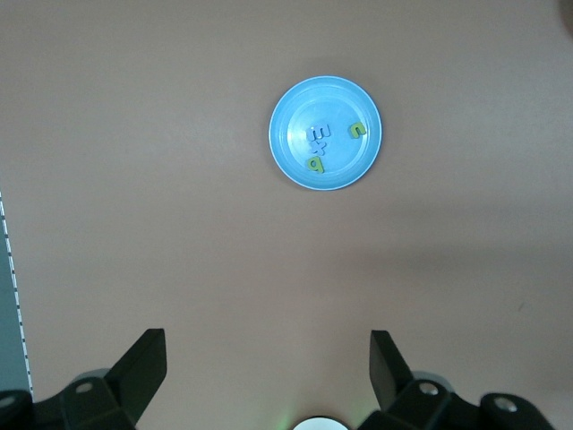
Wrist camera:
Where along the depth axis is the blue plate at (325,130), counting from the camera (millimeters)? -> Looks like 634 mm.
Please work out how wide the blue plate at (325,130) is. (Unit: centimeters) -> Approximately 19.9 cm.
